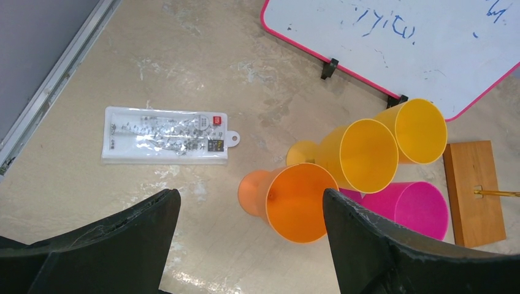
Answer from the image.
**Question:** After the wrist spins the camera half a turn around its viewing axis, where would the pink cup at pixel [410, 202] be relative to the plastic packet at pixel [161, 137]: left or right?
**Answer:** left

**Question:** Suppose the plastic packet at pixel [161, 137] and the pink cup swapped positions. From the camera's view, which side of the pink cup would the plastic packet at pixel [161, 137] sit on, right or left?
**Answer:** right

